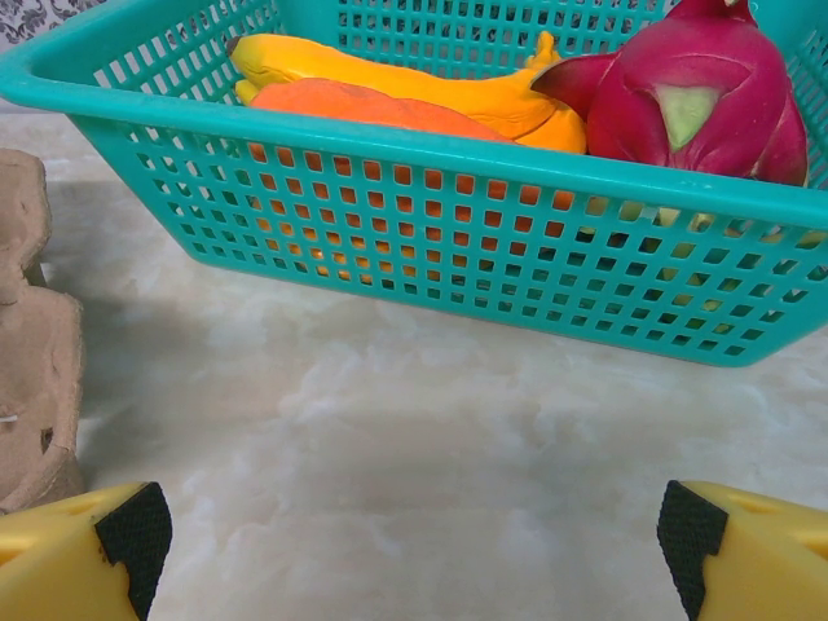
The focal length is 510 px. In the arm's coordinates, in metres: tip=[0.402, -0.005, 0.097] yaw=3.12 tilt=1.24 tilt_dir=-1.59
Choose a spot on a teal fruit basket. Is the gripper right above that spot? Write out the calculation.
Teal fruit basket: at (453, 220)
Spot straight below the gripper: below the image
Gap right in the image: about 0.014 m
Gap up in the image: about 0.114 m
Image right, in the arm's axes = (cos(yaw), sin(yaw)) = (cos(3.12), sin(3.12)) = (-1.000, 0.022)
Image up, in the arm's axes = (-sin(yaw), cos(yaw)) = (-0.022, -1.000)
Move = gap right * image right + gap up * image up = 0.014 * (-1.000, 0.022) + 0.114 * (-0.022, -1.000) = (-0.017, -0.114) m
New position = tip + move = (0.402, -0.005) + (-0.017, -0.114) = (0.385, -0.119) m
Distance to move = sqrt((-0.017)^2 + (-0.114)^2) = 0.115 m
Lined up (within 0.02 m)? 0.115 >= 0.02, so no
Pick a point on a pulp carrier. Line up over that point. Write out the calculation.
Pulp carrier: at (32, 351)
Spot straight below the gripper: below the image
Gap right in the image: about -0.148 m
Gap up in the image: about 0.088 m
Image right, in the arm's axes = (cos(yaw), sin(yaw)) = (cos(3.12), sin(3.12)) = (-1.000, 0.022)
Image up, in the arm's axes = (-sin(yaw), cos(yaw)) = (-0.022, -1.000)
Move = gap right * image right + gap up * image up = -0.148 * (-1.000, 0.022) + 0.088 * (-0.022, -1.000) = (0.146, -0.091) m
New position = tip + move = (0.402, -0.005) + (0.146, -0.091) = (0.548, -0.096) m
Distance to move = sqrt(0.146^2 + (-0.091)^2) = 0.172 m
Already lined up (within 0.02 m)? 0.172 >= 0.02, so no
